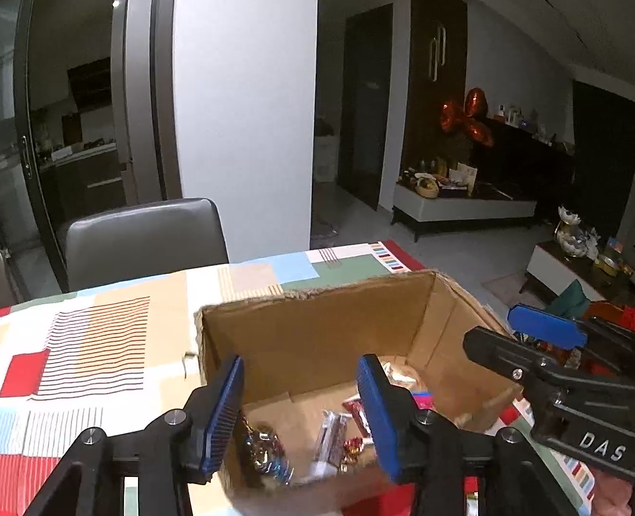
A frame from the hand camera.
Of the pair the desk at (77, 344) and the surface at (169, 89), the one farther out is the surface at (169, 89).
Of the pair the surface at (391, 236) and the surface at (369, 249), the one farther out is the surface at (391, 236).
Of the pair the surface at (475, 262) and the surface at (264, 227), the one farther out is the surface at (475, 262).
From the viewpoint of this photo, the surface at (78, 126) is two hundred thirty-three centimetres away.
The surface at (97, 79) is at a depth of two hundred nine centimetres.
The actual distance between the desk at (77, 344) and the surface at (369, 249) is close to fifty-eight centimetres.
